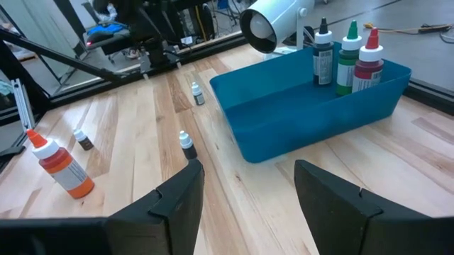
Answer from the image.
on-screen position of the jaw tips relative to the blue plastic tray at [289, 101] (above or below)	below
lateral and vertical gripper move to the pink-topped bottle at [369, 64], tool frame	right by 183 mm, up by 29 mm
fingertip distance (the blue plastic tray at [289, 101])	346 mm
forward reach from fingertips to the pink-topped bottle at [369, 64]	227 mm
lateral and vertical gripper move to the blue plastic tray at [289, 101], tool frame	right by 104 mm, down by 48 mm
